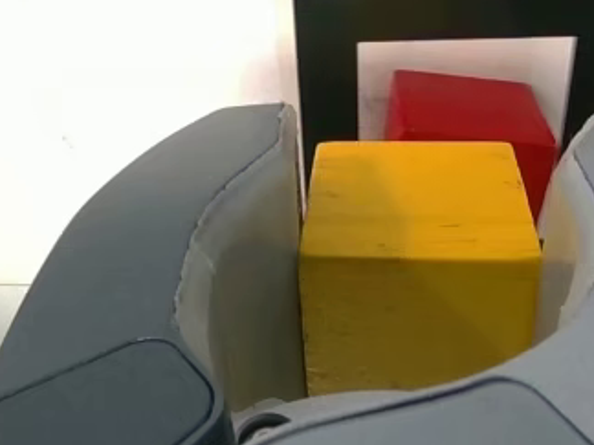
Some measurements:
Query: How much further away from here is the surface at <272, 96> than the surface at <534, 121>? Tell me briefly.
Result: I'd say 3.3 cm.
Query: How much further away from here is the surface at <17, 292> than the red cube near <472, 118>? Tell me briefly.
Result: I'd say 8.7 cm.
Query: Where along the depth axis is the surface at <395, 30>, counting from the camera? Tell me briefly.
Result: I'd say 20.3 cm.
Query: The surface at <281, 94> closer than 30 cm to the lens? Write 1 for yes and 0 for no.
Result: 1
